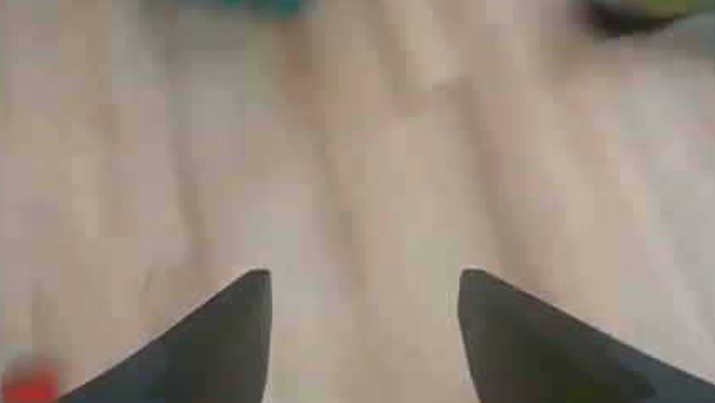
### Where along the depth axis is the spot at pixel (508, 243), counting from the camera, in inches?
18.2 in.

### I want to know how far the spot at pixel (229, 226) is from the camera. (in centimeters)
I'd say 45.9 cm.

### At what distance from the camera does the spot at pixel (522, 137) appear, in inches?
About 19.2 in.

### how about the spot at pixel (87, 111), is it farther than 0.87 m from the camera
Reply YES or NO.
NO

